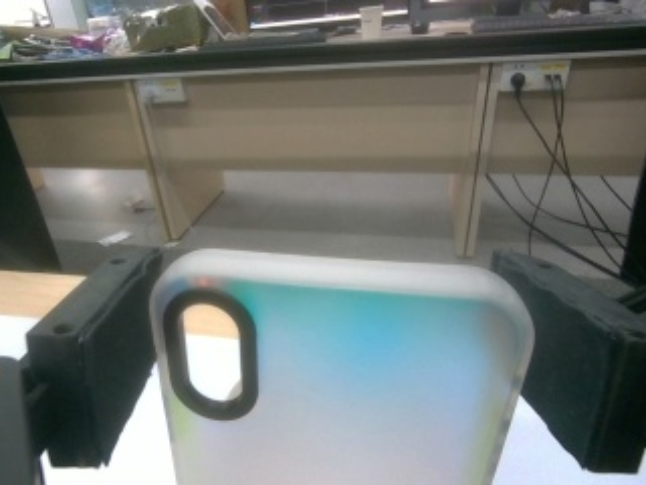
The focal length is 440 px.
Question: farther from camera: the spot at 644,209 than the spot at 212,283?
Answer: Yes.

Question: farther from camera: the spot at 527,207 than the spot at 515,122?
Answer: Yes.

Question: farther from camera: the spot at 364,380 than the spot at 196,245?
Answer: No.

Question: What's the camera's distance to the spot at 586,148 in m? Leave out the unit.
Answer: 1.41

Question: From the spot at 364,380, how far is the spot at 515,122 in m? Leave out the unit.
Answer: 1.50

